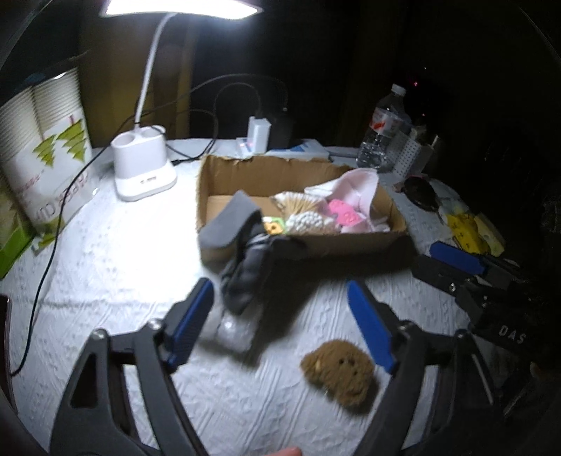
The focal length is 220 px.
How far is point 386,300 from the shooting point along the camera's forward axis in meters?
0.248

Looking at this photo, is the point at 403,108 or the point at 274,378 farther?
the point at 403,108

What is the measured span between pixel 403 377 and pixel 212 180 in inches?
11.44

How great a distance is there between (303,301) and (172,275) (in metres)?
0.148

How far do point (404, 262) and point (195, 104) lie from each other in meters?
0.578

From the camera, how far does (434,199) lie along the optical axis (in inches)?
16.08

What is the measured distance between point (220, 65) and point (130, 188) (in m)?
0.368

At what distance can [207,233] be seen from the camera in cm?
15.6

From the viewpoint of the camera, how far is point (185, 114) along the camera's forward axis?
459mm

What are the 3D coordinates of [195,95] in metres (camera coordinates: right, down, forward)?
(-0.209, -0.327, 0.437)

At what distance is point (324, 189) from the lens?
30.3 cm

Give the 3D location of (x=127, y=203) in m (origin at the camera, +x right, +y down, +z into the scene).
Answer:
(-0.222, -0.034, 0.257)

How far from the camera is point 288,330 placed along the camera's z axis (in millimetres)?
202

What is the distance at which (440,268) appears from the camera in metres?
0.115

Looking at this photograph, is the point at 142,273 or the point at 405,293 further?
the point at 405,293

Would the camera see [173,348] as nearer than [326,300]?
Yes

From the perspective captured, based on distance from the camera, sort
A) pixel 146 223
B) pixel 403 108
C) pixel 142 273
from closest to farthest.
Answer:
pixel 142 273
pixel 146 223
pixel 403 108

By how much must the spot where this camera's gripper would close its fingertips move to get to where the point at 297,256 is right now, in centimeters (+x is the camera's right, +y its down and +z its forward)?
(2.0, -0.2, 9.8)

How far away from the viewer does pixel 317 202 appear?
0.284m

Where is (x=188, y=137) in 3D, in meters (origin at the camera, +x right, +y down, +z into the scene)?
(-0.250, -0.245, 0.521)

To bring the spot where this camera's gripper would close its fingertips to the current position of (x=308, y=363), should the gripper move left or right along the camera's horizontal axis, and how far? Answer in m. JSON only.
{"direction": "right", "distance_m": 0.026}

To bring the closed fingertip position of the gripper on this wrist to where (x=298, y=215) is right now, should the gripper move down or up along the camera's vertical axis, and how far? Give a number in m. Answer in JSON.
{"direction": "up", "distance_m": 0.047}

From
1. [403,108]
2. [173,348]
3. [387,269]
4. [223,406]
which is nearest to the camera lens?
[173,348]

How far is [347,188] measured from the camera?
0.295m

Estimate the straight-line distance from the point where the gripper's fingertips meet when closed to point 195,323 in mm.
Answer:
60

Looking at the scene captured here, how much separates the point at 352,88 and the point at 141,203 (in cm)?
93.0

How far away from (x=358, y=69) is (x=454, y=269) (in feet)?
3.123
